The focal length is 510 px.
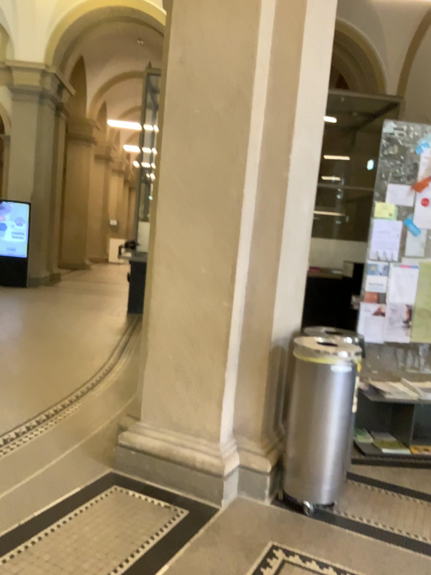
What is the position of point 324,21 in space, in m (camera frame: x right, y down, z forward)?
(0.60, -1.47, 2.81)

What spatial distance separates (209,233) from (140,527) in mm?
1524

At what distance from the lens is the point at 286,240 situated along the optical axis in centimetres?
296

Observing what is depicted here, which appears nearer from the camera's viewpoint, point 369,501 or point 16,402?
point 369,501

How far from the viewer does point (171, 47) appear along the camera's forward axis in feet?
9.37

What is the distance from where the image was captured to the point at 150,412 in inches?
119

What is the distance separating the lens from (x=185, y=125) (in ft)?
9.26

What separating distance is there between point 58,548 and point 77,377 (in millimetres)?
2490

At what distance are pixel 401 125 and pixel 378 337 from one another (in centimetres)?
162

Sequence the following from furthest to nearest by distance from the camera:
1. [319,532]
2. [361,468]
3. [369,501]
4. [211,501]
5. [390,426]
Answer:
[390,426], [361,468], [369,501], [211,501], [319,532]

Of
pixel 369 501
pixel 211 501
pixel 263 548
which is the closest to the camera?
pixel 263 548

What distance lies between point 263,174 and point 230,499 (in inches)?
70.3

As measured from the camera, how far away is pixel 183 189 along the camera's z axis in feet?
9.32

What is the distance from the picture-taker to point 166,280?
9.57 feet

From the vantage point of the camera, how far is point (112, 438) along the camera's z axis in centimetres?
347

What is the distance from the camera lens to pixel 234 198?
2.71 metres

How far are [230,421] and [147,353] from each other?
0.62 meters

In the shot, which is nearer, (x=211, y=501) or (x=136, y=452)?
(x=211, y=501)

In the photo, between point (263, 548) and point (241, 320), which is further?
point (241, 320)

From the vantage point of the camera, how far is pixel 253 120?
9.03ft

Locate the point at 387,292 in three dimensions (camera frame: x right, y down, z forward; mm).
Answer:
(1305, 37, 3846)

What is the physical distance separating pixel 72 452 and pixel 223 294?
1454 millimetres

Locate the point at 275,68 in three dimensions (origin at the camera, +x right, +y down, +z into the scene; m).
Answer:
(0.32, -1.17, 2.73)
